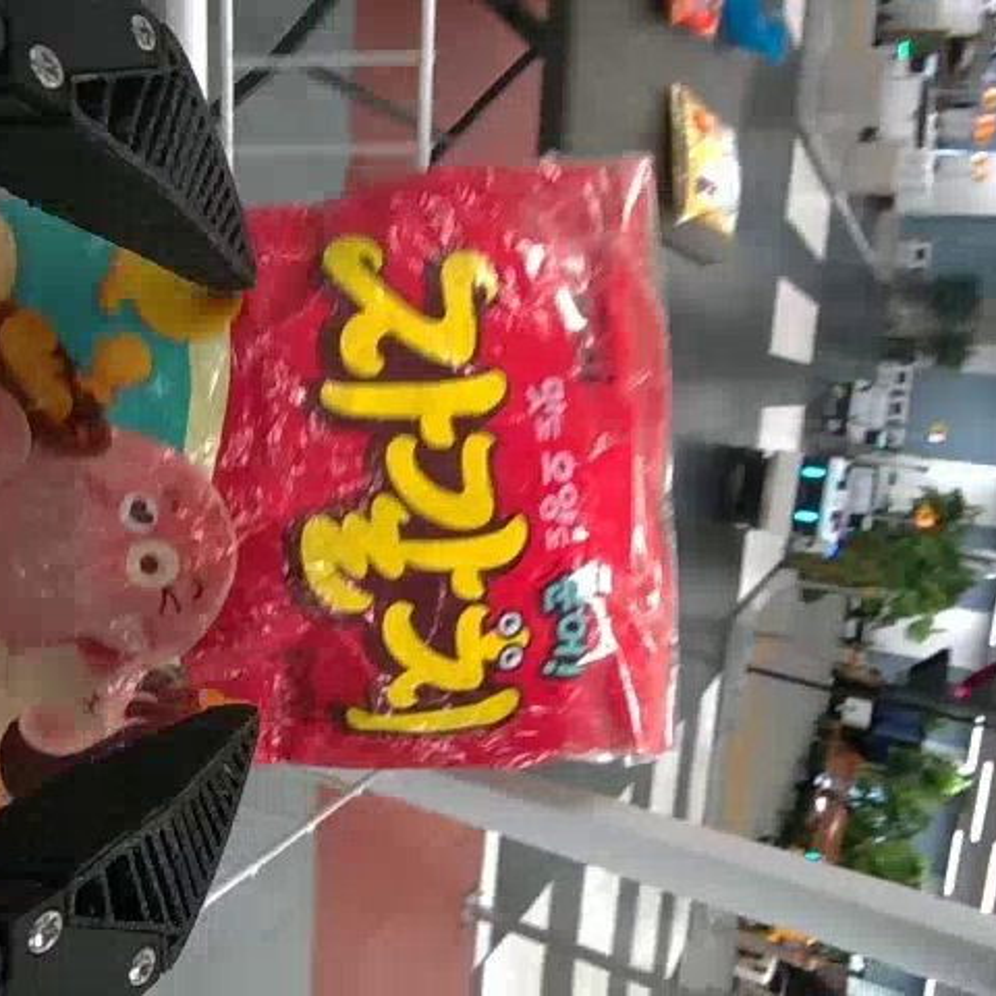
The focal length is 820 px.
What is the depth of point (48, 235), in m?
0.169
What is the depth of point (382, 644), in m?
0.198
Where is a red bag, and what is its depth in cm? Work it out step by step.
Position in the image: (445, 455)
Opposite edges: (418, 177), (435, 764)
Size in the image = sqrt((435 - 418)^2 + (764 - 177)^2) = 587 px
Physical size ≈ 15.4 cm
Depth = focal length * physical size / size in the image = 820 * 15.4 / 587 = 21.5 cm
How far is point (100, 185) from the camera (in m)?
0.123
